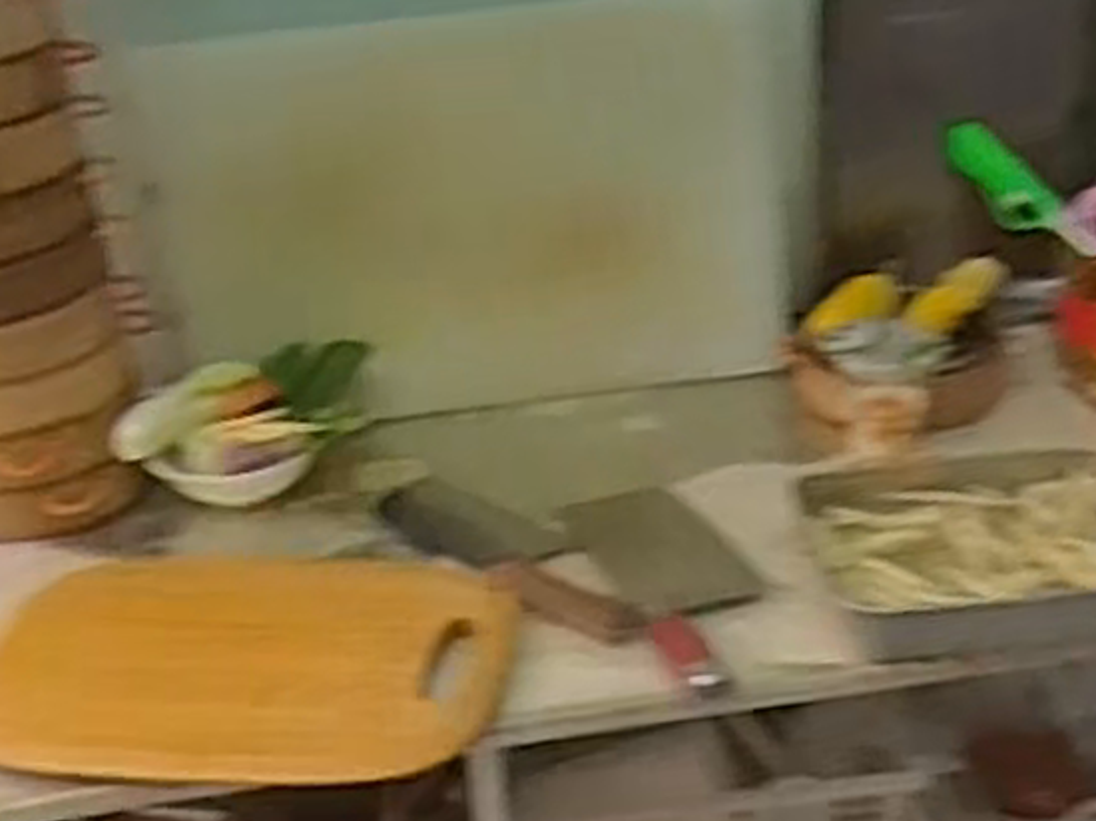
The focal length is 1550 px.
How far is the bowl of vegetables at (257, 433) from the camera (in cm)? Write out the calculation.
Edges: (113, 454), (360, 395)
Physical size ≈ 20.4 cm
Size in pixels = √((360 − 113)² + (454 − 395)²) = 254 px
Distance = focal length × physical size ÷ size in pixels = 1550 × 20.4 ÷ 254 = 124.5 cm
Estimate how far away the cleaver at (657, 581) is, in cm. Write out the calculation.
Edges: (580, 502), (724, 693)
Physical size ≈ 16.4 cm
Size in pixels = √((724 − 580)² + (693 − 502)²) = 239 px
Distance = focal length × physical size ÷ size in pixels = 1550 × 16.4 ÷ 239 = 106.4 cm
